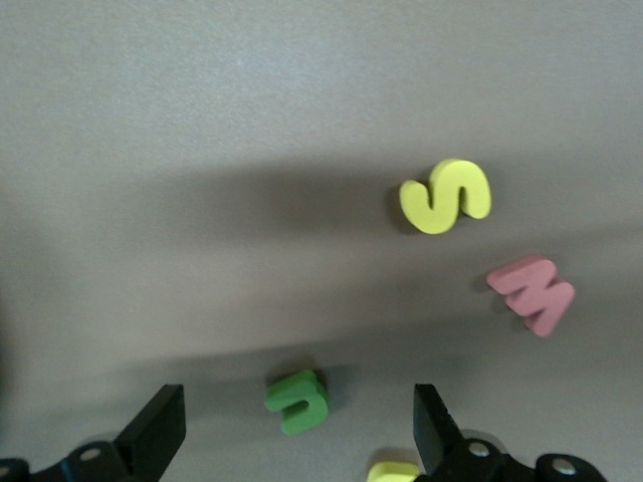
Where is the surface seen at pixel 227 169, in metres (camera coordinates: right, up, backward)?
(-0.036, 0.028, -0.145)

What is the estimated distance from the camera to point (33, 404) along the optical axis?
0.17m

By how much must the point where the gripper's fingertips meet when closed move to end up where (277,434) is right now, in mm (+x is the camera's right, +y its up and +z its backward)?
(-11, -25, -15)

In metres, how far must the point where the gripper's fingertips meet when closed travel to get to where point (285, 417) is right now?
0.02

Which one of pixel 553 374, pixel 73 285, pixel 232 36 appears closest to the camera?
pixel 232 36

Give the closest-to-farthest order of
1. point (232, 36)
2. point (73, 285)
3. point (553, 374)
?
1. point (232, 36)
2. point (73, 285)
3. point (553, 374)

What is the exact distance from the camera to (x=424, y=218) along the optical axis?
14.8cm

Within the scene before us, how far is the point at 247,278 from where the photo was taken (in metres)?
0.16

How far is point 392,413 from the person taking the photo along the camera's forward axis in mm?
179

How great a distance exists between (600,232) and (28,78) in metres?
0.22

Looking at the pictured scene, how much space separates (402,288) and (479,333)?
0.138 feet

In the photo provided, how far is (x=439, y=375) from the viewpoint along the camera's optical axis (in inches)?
6.89

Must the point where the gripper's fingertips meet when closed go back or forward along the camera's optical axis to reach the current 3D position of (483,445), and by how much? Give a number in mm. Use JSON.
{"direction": "back", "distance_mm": 61}

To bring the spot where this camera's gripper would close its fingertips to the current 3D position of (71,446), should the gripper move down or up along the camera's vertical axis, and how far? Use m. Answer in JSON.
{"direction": "down", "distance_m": 0.029}

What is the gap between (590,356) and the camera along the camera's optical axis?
0.18 meters

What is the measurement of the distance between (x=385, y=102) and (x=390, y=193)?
33 millimetres

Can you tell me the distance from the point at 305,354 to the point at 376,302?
0.125 ft

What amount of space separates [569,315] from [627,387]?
5.2 centimetres

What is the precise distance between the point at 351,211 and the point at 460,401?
104 mm

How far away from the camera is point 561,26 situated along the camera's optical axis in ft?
0.45

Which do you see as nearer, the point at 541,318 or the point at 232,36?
the point at 232,36

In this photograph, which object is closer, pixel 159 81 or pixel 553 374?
pixel 159 81

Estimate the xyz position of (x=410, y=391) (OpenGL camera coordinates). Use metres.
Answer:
(0.039, -0.066, -0.176)

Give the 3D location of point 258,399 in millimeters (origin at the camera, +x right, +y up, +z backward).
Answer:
(-29, -69, -173)

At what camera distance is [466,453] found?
0.10 meters

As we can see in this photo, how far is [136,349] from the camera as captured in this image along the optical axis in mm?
163
